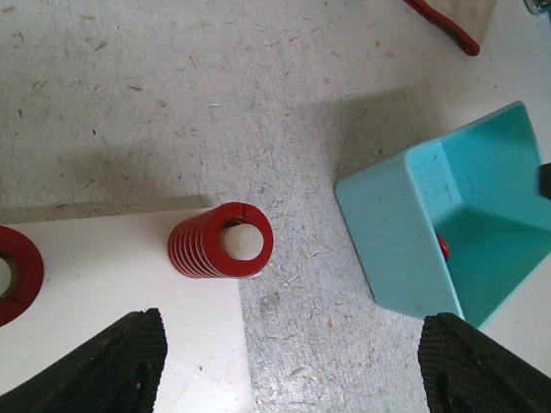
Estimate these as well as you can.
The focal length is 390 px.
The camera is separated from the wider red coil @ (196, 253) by 5.9 inches.
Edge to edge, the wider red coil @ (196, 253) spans 1.0 inches.
